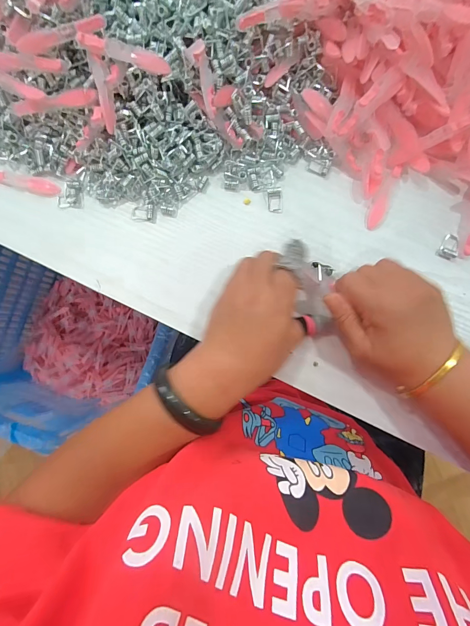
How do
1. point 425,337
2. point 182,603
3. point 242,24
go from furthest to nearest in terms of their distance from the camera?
1. point 242,24
2. point 425,337
3. point 182,603

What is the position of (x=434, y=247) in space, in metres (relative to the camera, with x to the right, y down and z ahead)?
(0.196, -0.064, 0.313)

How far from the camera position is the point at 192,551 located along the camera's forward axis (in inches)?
6.54

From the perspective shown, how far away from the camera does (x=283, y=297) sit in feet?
0.831

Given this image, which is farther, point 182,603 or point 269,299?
point 269,299

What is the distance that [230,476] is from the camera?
0.734ft

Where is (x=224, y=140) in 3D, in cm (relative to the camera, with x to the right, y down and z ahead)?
(-1.0, -16.9, 31.3)

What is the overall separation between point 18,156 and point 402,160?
0.385 meters

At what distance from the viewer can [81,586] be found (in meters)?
0.166

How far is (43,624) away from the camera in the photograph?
14.3 centimetres

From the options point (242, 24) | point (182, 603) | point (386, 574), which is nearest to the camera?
point (182, 603)

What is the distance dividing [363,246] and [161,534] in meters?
0.287

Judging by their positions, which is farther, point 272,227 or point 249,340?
point 272,227

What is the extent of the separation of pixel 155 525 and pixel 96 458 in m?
0.096

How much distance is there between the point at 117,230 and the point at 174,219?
59 mm

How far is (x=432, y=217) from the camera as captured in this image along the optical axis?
318mm

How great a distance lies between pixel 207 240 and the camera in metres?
0.322

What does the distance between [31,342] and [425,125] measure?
1040mm

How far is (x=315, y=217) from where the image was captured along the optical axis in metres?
0.319

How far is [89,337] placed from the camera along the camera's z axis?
0.950m

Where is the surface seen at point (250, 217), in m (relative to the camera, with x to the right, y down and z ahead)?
(0.015, -0.096, 0.321)

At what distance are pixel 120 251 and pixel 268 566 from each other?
285 mm

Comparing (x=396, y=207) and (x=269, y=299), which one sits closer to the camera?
(x=269, y=299)
